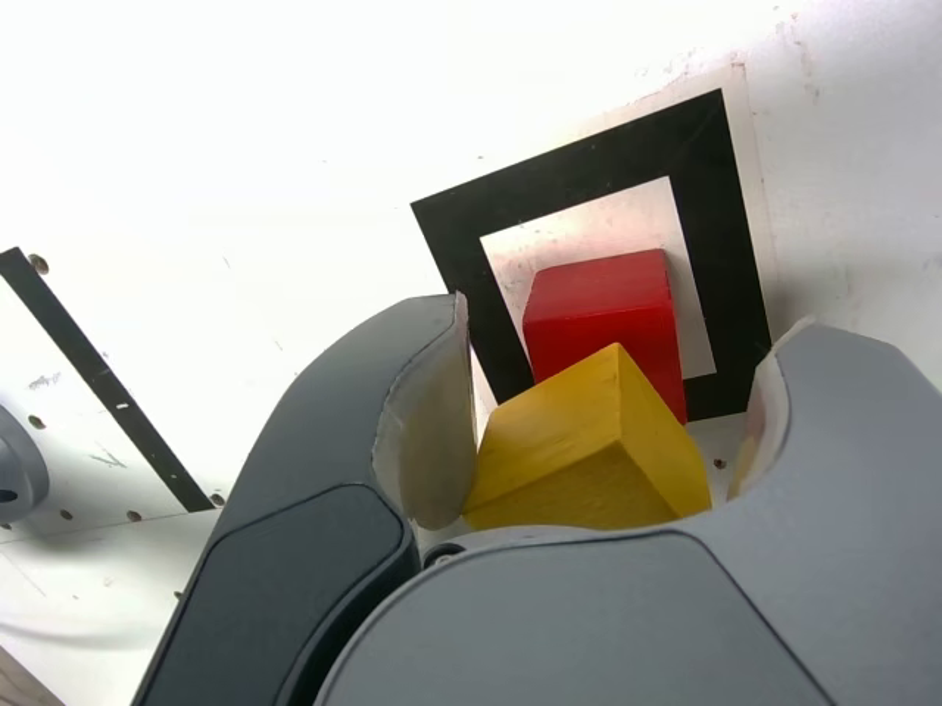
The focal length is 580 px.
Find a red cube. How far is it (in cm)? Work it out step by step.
Position in the image: (593, 305)
Edges: (530, 355), (676, 335)
Size in pixels = √((676 - 530)² + (355 - 335)²) = 147 px
Real size ≈ 3.9 cm
Distance from the camera = focal length · real size / size in pixels = 580 · 3.9 / 147 = 15.4 cm
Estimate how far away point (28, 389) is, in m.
0.282
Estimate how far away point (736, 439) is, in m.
0.207
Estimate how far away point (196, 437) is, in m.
0.272
